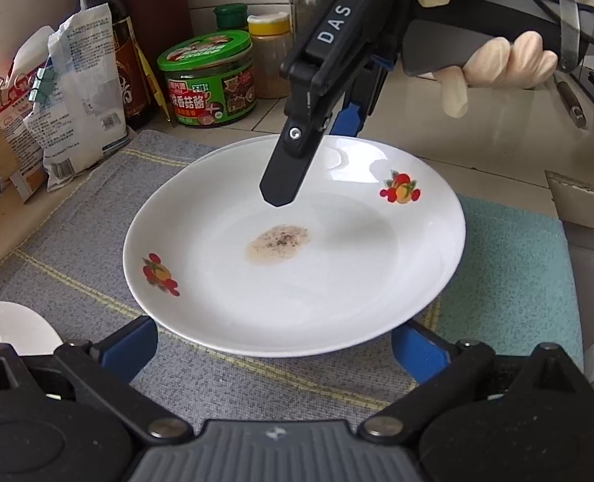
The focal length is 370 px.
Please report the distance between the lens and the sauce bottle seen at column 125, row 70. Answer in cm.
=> 33.3
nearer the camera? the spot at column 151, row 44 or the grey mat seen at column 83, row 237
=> grey mat seen at column 83, row 237
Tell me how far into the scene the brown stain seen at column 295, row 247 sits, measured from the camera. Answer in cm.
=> 19.3
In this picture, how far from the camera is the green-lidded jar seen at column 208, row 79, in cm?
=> 33.1
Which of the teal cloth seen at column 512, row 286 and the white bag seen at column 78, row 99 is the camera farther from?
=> white bag
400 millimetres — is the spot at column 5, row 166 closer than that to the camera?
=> Yes
